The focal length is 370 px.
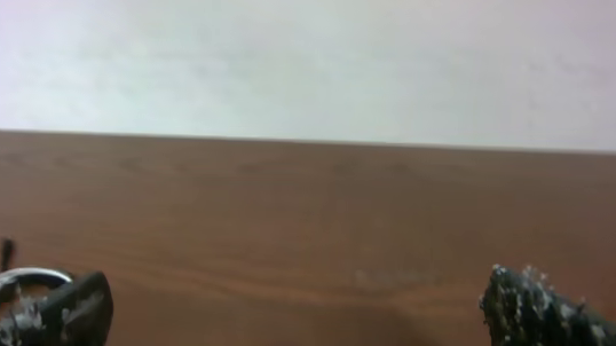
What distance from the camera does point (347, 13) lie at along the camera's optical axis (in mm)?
542

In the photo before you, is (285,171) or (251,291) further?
(285,171)

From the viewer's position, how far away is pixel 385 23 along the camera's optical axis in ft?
1.789

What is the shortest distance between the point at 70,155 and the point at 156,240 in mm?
303

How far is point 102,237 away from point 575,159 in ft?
2.209

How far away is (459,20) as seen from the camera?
537 mm

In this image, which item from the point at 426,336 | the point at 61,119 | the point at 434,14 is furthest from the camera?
the point at 61,119

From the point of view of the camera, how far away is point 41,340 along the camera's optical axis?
0.066 metres

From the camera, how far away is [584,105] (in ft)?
1.910

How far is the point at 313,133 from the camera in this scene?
2.087 feet

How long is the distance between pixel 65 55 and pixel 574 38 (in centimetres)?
78.0

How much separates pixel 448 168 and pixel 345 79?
8.13 inches

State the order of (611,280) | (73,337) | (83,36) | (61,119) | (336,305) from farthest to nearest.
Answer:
1. (61,119)
2. (83,36)
3. (611,280)
4. (336,305)
5. (73,337)

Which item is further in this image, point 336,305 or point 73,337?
point 336,305

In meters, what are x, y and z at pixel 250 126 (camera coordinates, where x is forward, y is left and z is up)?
(0.638, 0.100, 0.080)

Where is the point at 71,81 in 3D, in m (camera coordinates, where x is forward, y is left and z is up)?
(0.619, 0.408, 0.157)

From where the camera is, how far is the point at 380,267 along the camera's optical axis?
37.5cm

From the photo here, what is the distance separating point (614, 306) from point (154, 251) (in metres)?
0.441

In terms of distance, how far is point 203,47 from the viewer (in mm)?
578

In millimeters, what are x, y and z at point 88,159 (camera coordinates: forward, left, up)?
(573, 349, 21)

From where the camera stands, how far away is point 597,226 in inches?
17.26

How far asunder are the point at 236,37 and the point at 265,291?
0.395 m

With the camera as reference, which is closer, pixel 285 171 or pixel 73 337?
pixel 73 337
